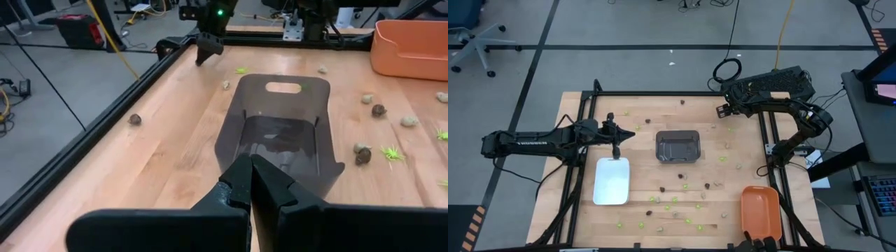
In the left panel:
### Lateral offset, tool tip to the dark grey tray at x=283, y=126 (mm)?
90 millimeters right

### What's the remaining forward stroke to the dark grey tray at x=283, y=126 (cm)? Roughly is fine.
About 28 centimeters

